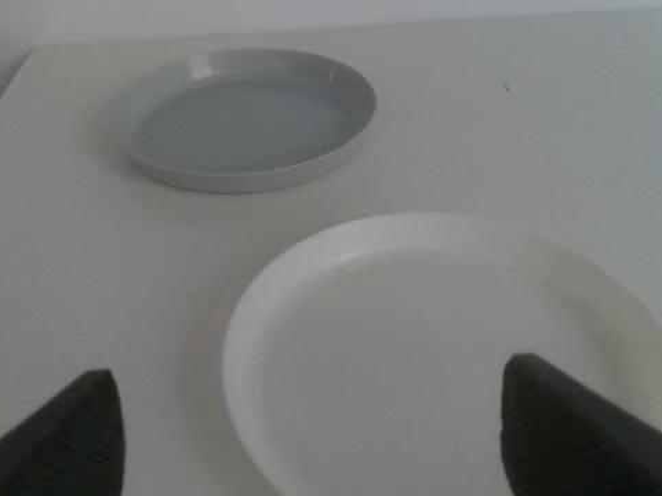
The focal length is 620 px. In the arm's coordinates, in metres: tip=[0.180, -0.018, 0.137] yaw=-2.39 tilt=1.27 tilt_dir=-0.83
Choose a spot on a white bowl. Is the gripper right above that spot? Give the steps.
White bowl: pixel (448, 350)
Where the gripper would land: below the image
Gap right in the image ≈ 0.071 m
Gap up in the image ≈ 0.127 m
Image right, in the arm's axes = (cos(yaw), sin(yaw)) = (cos(-2.39), sin(-2.39)) = (-0.731, -0.683)
Image up, in the arm's axes = (-sin(yaw), cos(yaw)) = (0.683, -0.731)
Move = gap right × image right + gap up × image up = 0.071 × (-0.731, -0.683) + 0.127 × (0.683, -0.731) = (0.035, -0.141) m
Target = tip + move = (0.180, -0.018) + (0.035, -0.141) = (0.215, -0.159) m
Length of the move = √(0.035² + (-0.141)²) = 0.145 m
Lined up (within 0.02 m)? 0.145 ≥ 0.02, so no
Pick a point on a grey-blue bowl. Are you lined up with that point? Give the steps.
Grey-blue bowl: pixel (248, 116)
Where the gripper would land: below the image
Gap right in the image ≈ -0.035 m
Gap up in the image ≈ 0.373 m
Image right, in the arm's axes = (cos(yaw), sin(yaw)) = (cos(-2.39), sin(-2.39)) = (-0.731, -0.683)
Image up, in the arm's axes = (-sin(yaw), cos(yaw)) = (0.683, -0.731)
Move = gap right × image right + gap up × image up = -0.035 × (-0.731, -0.683) + 0.373 × (0.683, -0.731) = (0.280, -0.249) m
Target = tip + move = (0.180, -0.018) + (0.280, -0.249) = (0.460, -0.267) m
Length of the move = √(0.280² + (-0.249)²) = 0.375 m
Lined up (within 0.02 m)? 0.375 ≥ 0.02, so no
